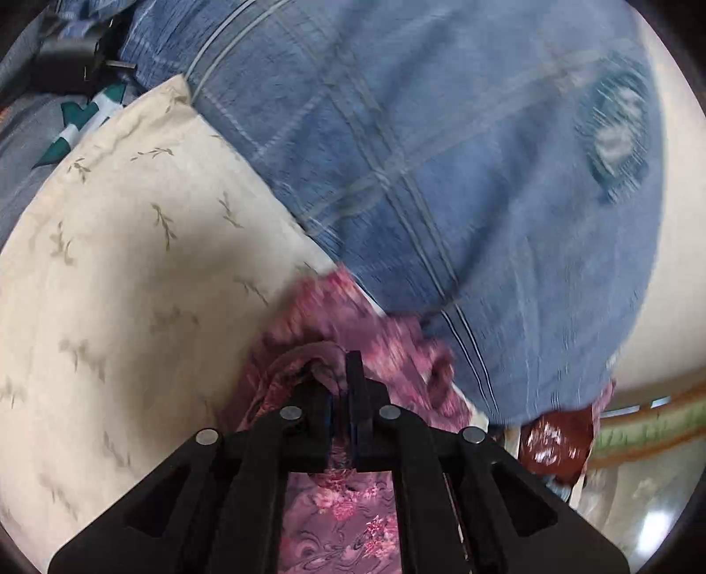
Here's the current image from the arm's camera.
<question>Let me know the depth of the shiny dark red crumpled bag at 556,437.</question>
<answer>The depth is 488 mm.</answer>
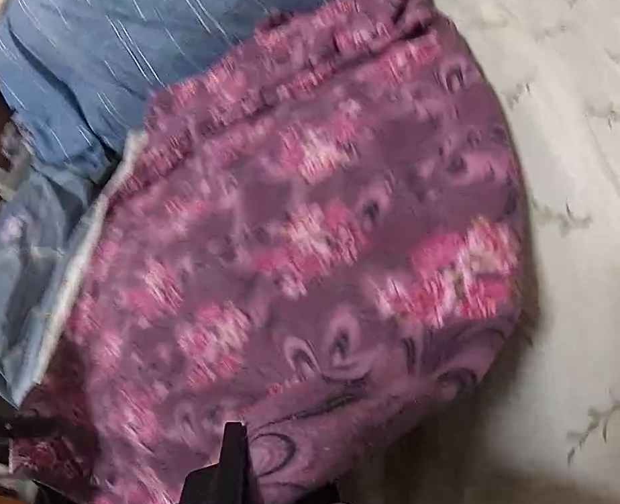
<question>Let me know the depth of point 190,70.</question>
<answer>The depth is 561 mm.</answer>
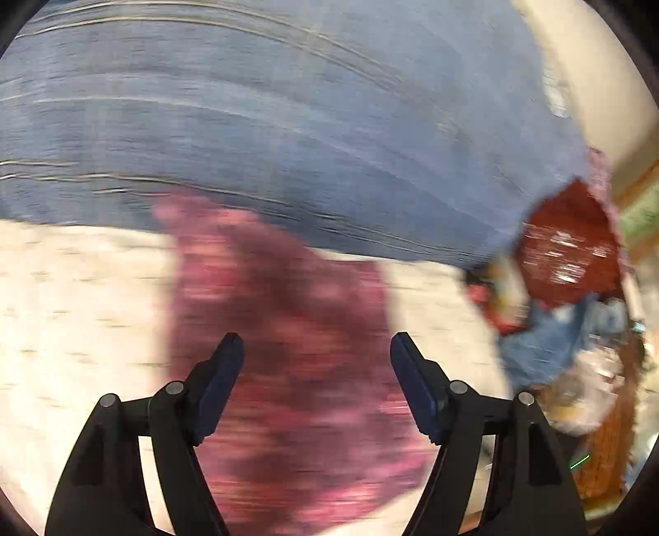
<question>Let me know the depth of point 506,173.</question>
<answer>The depth is 286 mm.</answer>
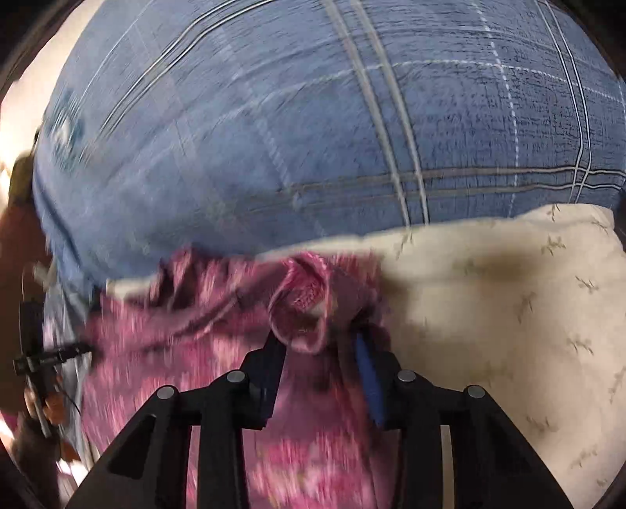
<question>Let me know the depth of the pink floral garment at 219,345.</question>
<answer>The depth is 178 mm.</answer>
